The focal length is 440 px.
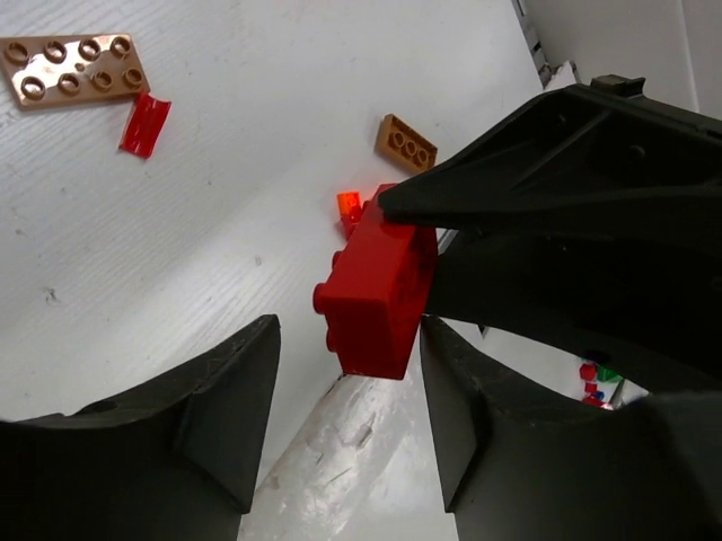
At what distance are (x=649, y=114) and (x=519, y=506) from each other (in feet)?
0.429

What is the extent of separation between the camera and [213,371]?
95mm

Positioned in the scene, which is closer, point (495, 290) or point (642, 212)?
point (642, 212)

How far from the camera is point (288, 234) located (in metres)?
0.321

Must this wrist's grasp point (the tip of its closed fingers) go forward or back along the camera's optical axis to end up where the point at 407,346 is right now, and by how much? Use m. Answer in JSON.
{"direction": "back", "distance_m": 0.018}

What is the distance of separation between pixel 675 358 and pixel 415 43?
0.367 metres

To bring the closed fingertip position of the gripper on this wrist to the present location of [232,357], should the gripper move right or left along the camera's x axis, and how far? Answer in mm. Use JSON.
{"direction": "left", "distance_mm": 25}

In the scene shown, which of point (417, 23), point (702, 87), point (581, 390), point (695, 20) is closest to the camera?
point (417, 23)

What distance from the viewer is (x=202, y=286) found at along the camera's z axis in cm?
28.0

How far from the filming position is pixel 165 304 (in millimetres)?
265

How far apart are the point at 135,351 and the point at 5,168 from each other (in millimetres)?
113

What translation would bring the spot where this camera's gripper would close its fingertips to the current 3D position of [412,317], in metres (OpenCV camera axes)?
(0.020, -0.004, -0.014)

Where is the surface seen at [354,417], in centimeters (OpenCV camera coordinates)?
(-0.8, 11.5, 36.2)

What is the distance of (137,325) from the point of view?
25.4cm

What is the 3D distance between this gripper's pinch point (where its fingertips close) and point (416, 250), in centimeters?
3.5

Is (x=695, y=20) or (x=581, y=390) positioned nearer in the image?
(x=695, y=20)

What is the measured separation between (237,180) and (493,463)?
10.45 inches

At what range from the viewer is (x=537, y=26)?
593 millimetres

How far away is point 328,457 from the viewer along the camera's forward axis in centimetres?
34.5

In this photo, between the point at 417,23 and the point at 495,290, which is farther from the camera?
the point at 417,23

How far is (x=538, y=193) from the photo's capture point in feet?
0.441

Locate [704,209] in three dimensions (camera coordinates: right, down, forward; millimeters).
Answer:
(87, -17, 112)

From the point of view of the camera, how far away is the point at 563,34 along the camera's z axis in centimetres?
58.6

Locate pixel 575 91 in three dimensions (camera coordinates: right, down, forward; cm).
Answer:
(7.4, -6.4, 15.2)

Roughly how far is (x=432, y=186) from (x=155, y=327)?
197mm

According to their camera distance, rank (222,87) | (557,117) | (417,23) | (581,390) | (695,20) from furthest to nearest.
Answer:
(581,390), (695,20), (417,23), (222,87), (557,117)
